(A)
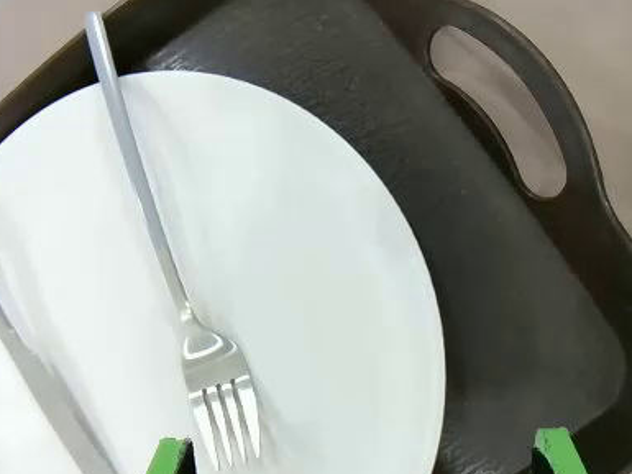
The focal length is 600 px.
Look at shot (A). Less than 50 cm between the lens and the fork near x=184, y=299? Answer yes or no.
yes
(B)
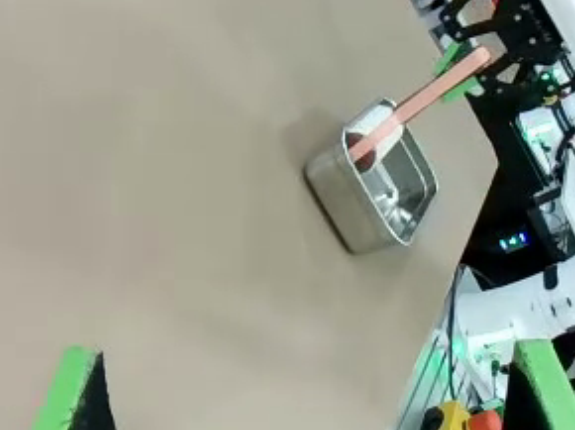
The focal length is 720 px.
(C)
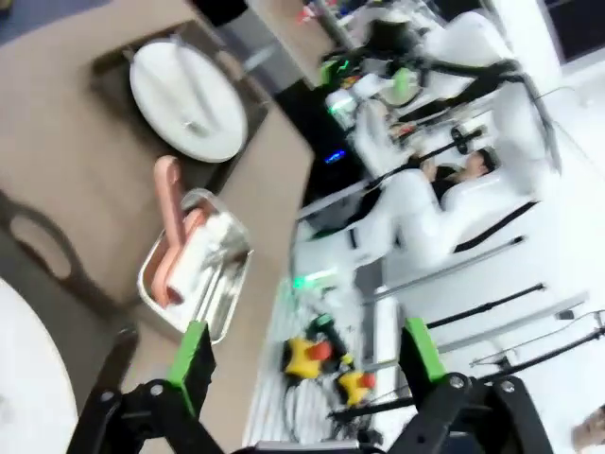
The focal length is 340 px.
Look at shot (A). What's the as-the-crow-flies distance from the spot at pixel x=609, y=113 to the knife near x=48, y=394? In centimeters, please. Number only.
28.1
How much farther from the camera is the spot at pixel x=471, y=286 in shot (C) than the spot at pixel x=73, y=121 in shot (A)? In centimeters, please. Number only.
242.6
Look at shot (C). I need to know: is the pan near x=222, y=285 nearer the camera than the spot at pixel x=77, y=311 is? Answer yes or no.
no
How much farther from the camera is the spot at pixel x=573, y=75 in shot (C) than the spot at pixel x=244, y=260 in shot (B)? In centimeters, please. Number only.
265.9
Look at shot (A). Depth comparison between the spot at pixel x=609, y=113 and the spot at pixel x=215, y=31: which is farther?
spot at pixel x=215, y=31
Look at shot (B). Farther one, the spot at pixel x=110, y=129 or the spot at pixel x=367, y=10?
spot at pixel x=367, y=10
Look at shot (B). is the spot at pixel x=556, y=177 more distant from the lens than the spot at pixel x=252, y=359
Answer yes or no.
yes
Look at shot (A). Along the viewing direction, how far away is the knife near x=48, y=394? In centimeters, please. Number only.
24.5
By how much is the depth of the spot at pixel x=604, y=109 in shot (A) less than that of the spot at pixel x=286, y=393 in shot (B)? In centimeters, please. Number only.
29.7
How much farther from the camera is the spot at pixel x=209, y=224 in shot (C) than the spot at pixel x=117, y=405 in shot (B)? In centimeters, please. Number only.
7.0
